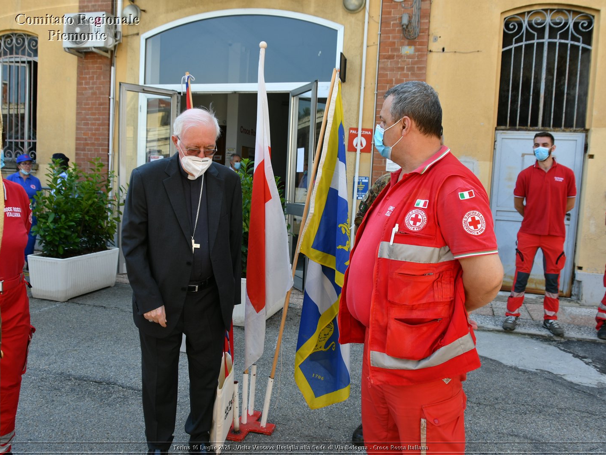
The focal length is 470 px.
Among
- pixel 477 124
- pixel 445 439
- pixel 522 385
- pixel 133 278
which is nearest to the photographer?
pixel 445 439

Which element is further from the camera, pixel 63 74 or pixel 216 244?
pixel 63 74

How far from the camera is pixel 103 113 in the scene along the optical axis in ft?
27.0

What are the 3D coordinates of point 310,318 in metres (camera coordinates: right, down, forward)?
(0.05, 0.62, 3.21)

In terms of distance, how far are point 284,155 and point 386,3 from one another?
20.5 ft

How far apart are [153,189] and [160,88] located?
218 inches

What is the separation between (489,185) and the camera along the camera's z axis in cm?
695

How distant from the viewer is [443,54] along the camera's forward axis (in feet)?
22.5

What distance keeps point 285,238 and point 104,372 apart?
2152 millimetres

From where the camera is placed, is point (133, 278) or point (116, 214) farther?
point (116, 214)

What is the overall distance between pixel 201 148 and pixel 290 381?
2.37m

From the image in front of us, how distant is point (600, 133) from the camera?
260 inches

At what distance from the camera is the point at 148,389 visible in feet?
8.99

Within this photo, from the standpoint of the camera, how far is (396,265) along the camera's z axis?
6.23 ft

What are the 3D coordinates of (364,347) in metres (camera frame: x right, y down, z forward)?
(0.29, 0.57, 2.26)

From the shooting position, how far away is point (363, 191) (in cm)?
725

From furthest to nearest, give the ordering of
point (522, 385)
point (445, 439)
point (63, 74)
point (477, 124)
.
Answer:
point (63, 74), point (477, 124), point (522, 385), point (445, 439)

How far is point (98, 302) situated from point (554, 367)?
5347 mm

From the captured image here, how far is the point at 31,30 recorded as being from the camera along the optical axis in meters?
8.61

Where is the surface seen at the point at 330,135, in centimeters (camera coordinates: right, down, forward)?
(18, -60, 311)

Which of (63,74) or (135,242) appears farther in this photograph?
(63,74)

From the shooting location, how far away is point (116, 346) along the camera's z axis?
4725 mm

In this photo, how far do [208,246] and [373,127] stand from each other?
505cm
